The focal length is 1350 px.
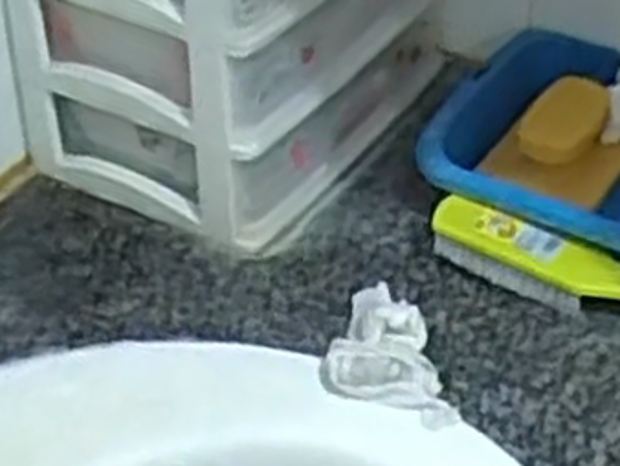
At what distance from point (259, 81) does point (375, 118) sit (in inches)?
5.66

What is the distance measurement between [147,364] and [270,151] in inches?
5.48

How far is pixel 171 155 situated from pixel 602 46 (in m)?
0.293

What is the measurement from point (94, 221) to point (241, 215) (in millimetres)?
103

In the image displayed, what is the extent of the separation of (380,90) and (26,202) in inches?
8.96

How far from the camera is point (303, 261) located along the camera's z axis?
0.787m

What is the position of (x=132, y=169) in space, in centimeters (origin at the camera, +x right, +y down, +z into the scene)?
(-10.6, -3.9, 83.2)

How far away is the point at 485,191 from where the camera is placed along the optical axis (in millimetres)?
763

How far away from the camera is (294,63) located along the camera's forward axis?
76.2cm

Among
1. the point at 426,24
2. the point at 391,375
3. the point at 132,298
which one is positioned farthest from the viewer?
the point at 426,24

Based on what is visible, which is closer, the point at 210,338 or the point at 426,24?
the point at 210,338

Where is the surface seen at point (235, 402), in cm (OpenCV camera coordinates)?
(-3.7, 8.5, 69.3)

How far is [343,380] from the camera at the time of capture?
0.681m

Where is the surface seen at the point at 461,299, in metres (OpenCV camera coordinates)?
(0.086, 0.038, 0.761)

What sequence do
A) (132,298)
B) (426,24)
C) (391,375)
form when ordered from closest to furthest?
1. (391,375)
2. (132,298)
3. (426,24)

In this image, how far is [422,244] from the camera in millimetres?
798

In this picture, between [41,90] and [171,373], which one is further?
[41,90]

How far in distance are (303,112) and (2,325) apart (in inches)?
7.94

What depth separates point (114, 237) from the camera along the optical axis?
2.670ft

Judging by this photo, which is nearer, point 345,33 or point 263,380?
point 263,380

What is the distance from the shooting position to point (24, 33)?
2.614ft

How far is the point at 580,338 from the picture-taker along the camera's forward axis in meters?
0.730

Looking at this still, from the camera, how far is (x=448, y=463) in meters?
0.657
